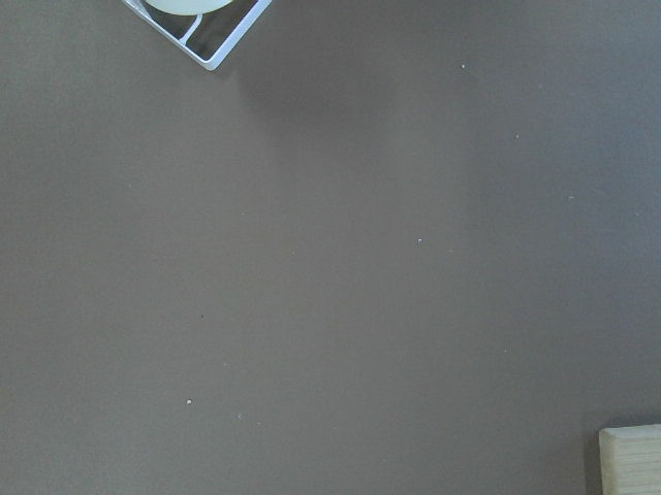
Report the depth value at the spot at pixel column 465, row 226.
35.2 centimetres

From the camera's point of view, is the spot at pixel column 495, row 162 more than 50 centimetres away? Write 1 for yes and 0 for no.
0

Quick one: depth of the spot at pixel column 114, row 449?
34.2 centimetres

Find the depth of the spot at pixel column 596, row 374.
35.0 centimetres

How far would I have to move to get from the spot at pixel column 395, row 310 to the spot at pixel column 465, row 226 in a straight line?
8.1 centimetres

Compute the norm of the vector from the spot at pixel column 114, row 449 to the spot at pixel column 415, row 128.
31.8 centimetres

